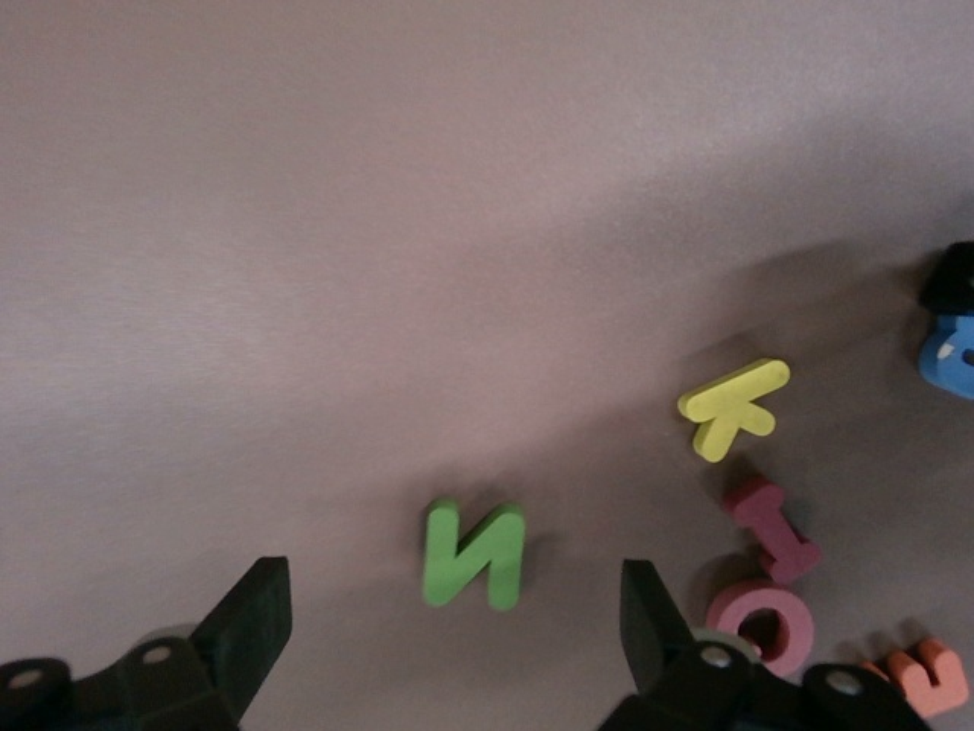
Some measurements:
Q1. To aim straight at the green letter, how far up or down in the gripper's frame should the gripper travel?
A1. up 0.7 cm

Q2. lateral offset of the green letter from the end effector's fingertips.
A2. right 1.0 cm

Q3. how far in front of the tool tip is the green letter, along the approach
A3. ~1.7 cm

